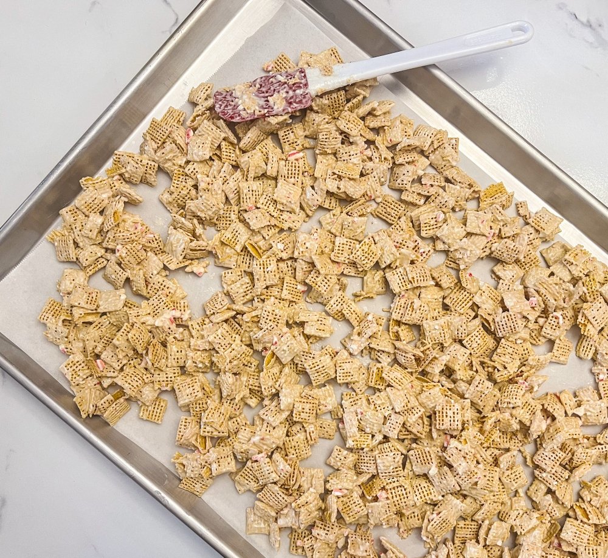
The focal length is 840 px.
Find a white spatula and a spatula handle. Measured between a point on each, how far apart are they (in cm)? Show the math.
White spatula: at (352, 72), depth: about 61.6 cm
Spatula handle: at (421, 55), depth: about 61.3 cm
Gap across the image: about 5.1 cm
Depth gap = 61.6 - 61.3 = 0.3 cm
Straight-line distance = sqrt(gap across the image^2 + depth gap^2) = sqrt(5.1^2 + 0.3^2) = 5.1 cm
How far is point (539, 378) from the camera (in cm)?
61.4
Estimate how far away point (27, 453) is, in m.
0.623
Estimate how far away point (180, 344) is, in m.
0.612
